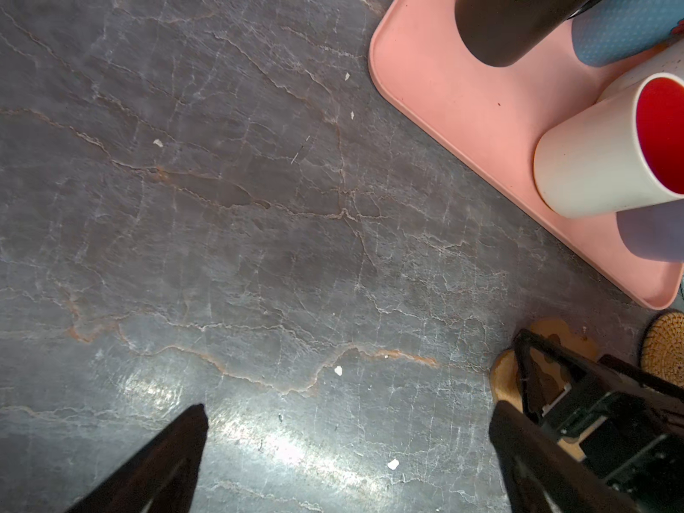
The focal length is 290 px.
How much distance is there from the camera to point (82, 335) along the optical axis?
175 mm

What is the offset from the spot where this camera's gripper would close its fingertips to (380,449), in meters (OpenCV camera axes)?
(0.028, 0.085, 0.122)

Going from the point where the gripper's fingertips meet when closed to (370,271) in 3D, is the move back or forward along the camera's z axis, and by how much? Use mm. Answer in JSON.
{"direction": "forward", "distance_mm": 129}

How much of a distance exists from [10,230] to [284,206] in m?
0.15

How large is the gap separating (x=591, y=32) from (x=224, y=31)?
332mm

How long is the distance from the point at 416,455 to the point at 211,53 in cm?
31.5

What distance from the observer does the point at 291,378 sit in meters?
0.20

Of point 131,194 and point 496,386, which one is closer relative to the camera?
point 131,194

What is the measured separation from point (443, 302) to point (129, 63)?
27.4 cm

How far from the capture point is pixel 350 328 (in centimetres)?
21.7

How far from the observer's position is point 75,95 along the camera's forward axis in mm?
183

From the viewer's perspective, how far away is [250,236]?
0.20 m

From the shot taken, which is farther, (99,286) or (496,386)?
(496,386)

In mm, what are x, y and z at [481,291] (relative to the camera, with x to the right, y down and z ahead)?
(121, 28, 247)

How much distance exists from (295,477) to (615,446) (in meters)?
0.20

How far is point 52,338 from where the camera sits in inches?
6.75

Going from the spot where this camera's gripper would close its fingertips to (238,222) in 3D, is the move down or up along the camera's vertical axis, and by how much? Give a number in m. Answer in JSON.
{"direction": "up", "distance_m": 0.072}

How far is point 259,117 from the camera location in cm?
20.9

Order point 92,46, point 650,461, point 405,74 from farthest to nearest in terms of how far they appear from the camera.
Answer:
point 405,74 > point 92,46 > point 650,461

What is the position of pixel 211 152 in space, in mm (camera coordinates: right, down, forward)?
(-89, -67, 200)

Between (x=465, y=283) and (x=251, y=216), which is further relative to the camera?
(x=465, y=283)

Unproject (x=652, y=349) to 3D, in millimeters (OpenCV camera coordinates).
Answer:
(317, 88, 286)

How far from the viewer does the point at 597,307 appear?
0.917 feet

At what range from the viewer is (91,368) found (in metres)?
0.17

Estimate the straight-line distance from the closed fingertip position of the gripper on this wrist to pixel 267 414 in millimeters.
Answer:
127

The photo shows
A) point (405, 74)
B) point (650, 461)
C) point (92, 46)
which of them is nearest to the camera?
point (650, 461)

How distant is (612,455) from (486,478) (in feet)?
0.35
